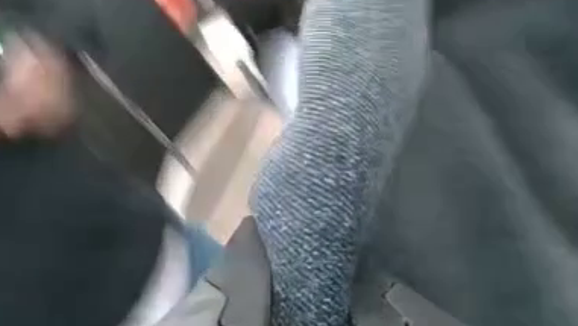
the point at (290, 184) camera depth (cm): 8.6
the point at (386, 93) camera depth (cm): 9.8
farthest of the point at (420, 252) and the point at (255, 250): point at (420, 252)
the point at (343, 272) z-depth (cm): 7.9
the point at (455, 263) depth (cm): 15.2
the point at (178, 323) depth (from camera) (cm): 5.9
